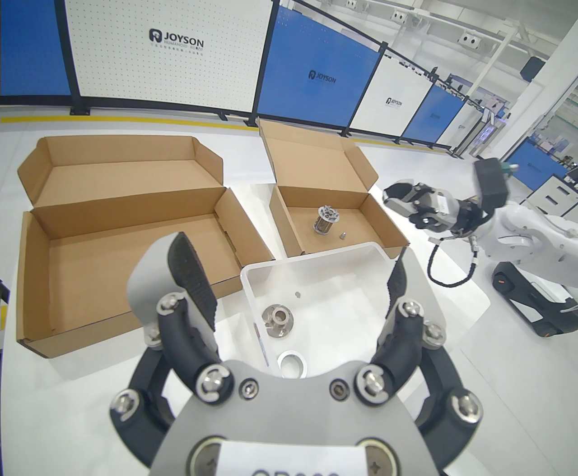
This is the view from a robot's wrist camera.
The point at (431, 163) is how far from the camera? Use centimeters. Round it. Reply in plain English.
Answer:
Measured from the camera, the point at (431, 163) is 307 cm away.
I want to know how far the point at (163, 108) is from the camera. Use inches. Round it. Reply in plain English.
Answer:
The estimated depth of the point at (163, 108) from the camera is 69 in.
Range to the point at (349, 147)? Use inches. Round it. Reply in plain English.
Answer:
Seen from the camera, the point at (349, 147) lies at a depth of 29 in.
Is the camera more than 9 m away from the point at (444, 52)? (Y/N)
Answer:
N
